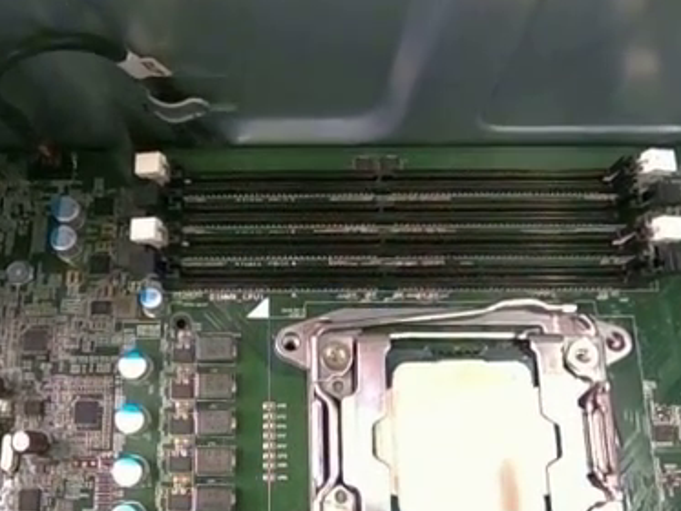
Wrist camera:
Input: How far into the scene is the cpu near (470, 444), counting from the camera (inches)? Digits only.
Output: 7.9
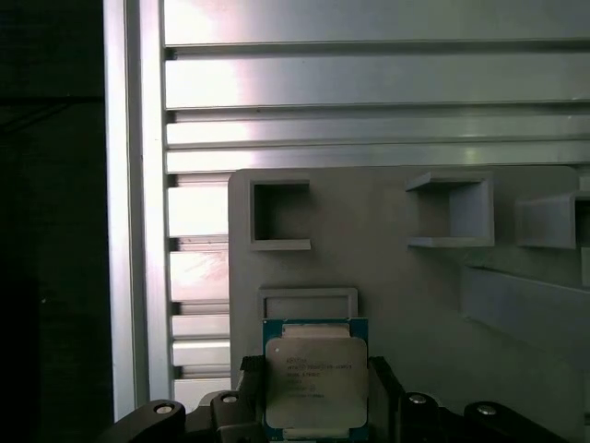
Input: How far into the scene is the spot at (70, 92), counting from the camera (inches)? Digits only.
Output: 42.0
